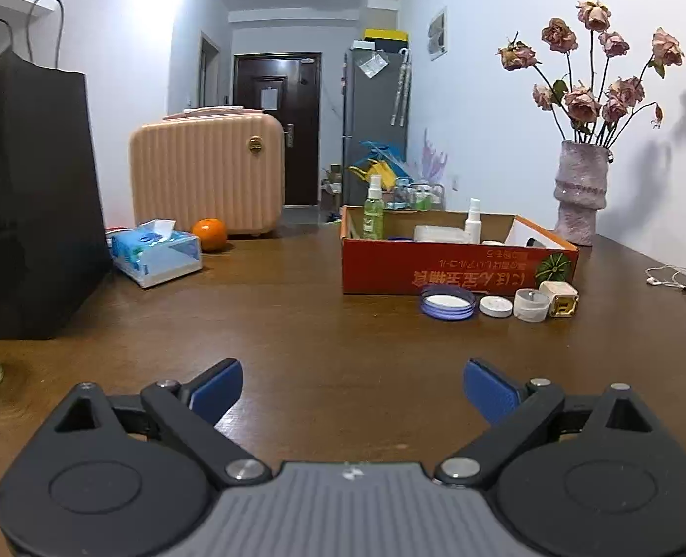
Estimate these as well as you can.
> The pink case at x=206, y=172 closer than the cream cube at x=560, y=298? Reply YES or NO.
NO
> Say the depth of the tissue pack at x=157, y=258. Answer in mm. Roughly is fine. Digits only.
455
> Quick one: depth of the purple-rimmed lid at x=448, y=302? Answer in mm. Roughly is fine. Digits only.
425
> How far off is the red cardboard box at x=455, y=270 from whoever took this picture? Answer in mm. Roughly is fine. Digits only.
438
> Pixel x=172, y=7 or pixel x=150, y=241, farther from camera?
pixel x=172, y=7
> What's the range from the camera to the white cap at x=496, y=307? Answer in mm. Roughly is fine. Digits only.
402
